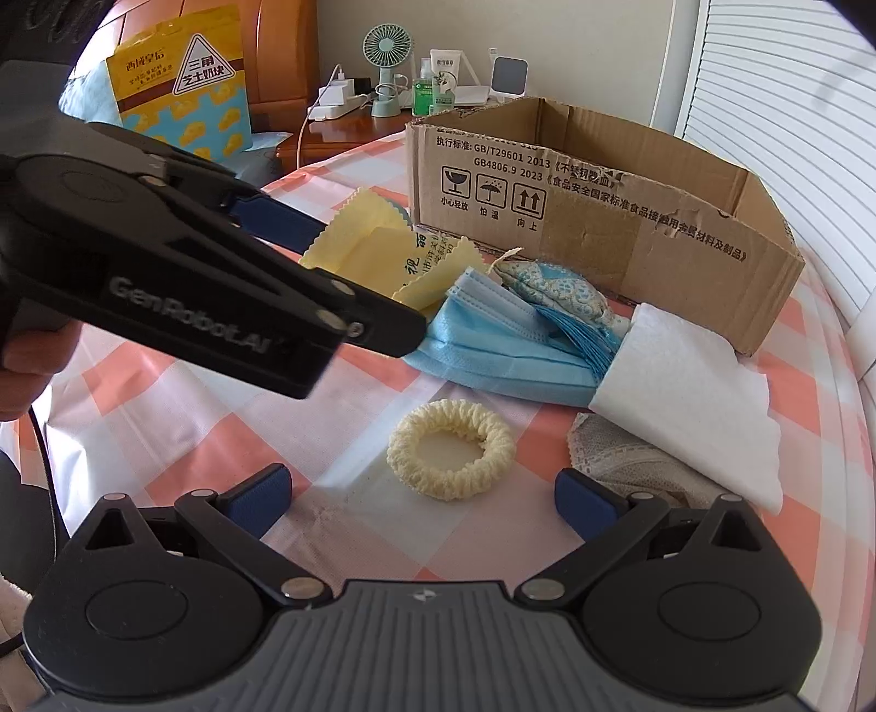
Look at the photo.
Guess how far the white cloth at 676,386 is from the lens.
[A] 4.3 centimeters
[B] 15.0 centimeters
[C] 8.1 centimeters
B
If I'm looking through this camera, how far away is the cream scrunchie at 466,419?
[A] 16.0 centimeters
[B] 7.4 centimeters
A
Who's farther from the camera here, the blue face mask at 488,339 or the small fan at 387,42?
[A] the small fan
[B] the blue face mask
A
Can you estimate how wide the cream scrunchie at 466,419 actually is?
[A] 4.4 centimeters
[B] 14.6 centimeters
[C] 8.0 centimeters
[D] 26.9 centimeters
A
Tell me how far into the scene the patterned cloth at 153,426 sits, measured from the camera.
[A] 33.1 centimeters
[B] 16.5 centimeters
B
